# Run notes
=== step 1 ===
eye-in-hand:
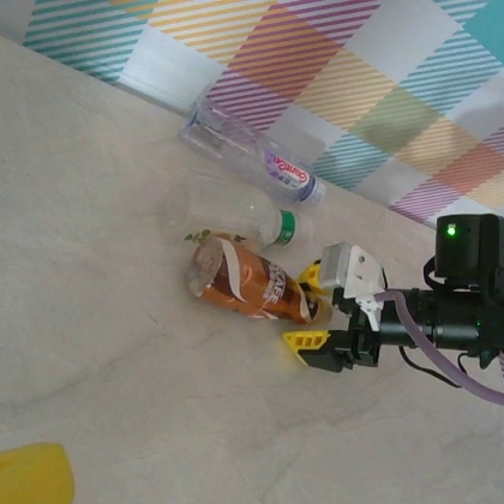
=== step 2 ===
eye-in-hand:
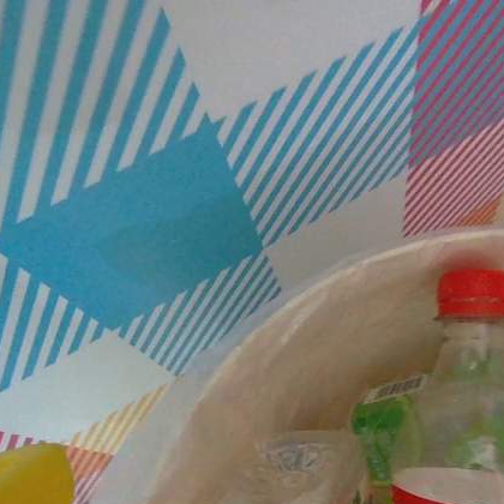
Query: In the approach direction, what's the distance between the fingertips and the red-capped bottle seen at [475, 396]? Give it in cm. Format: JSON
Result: {"estimate_cm": 7.4}
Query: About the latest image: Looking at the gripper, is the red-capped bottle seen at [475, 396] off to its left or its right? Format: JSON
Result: {"estimate": "right"}
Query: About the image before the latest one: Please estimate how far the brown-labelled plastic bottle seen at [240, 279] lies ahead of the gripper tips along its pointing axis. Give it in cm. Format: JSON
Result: {"estimate_cm": 31.5}
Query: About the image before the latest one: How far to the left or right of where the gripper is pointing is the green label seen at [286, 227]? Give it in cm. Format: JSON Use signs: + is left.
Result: {"left_cm": 1.7}
